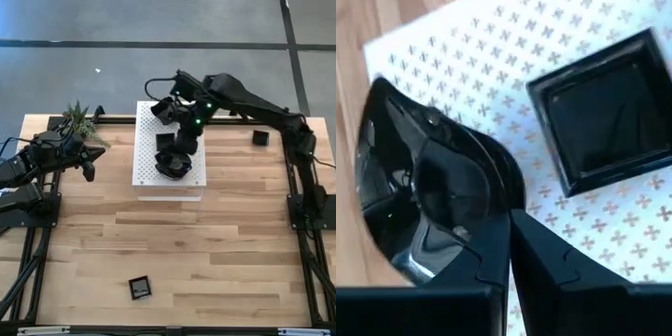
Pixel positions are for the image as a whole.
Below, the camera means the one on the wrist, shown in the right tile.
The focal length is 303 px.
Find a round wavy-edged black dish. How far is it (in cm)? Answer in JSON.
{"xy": [416, 201], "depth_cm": 14.6}
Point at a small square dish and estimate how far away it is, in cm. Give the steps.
Pixel: (613, 111)
Edges: (583, 58), (635, 175)
Size in pixels = sqrt((635 - 583)**2 + (175 - 58)**2) = 128 px
Actual size ~ 6.4 cm
Depth = focal length * actual size / size in pixels = 303 * 6.4 / 128 = 15.2 cm
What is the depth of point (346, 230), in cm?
41.7
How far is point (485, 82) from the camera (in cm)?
18.7
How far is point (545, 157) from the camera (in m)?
0.172
